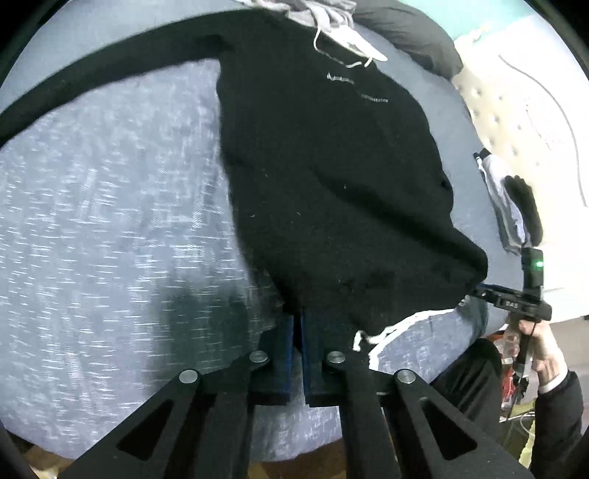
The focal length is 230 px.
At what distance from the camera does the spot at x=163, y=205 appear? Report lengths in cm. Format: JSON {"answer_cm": 16.0}
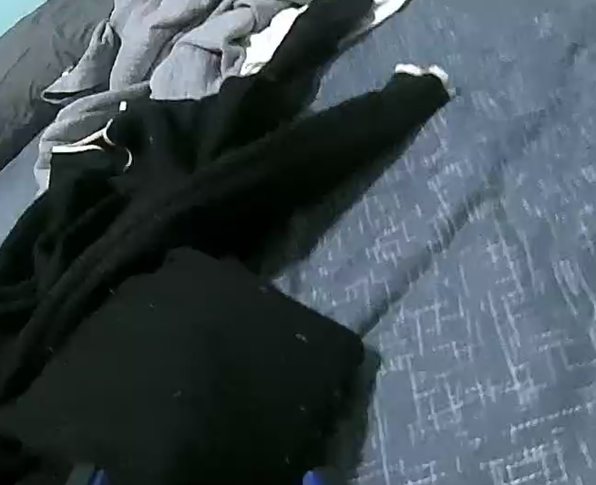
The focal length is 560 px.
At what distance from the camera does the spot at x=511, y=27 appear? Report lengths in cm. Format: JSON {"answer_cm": 36.2}
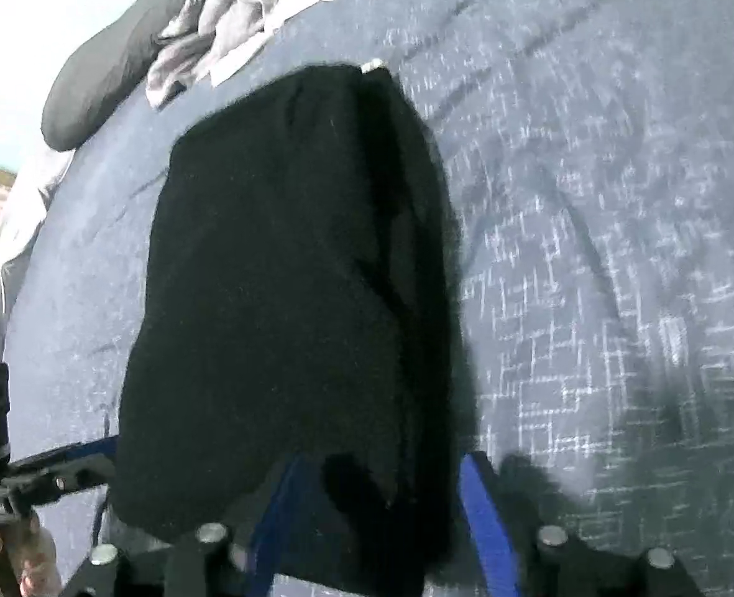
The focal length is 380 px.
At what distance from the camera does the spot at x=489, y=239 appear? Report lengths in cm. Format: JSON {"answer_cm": 16.9}
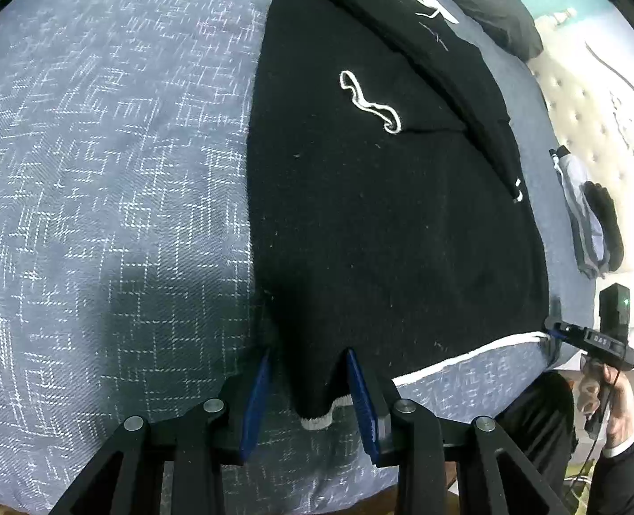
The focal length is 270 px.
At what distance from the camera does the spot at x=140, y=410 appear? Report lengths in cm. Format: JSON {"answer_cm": 8.5}
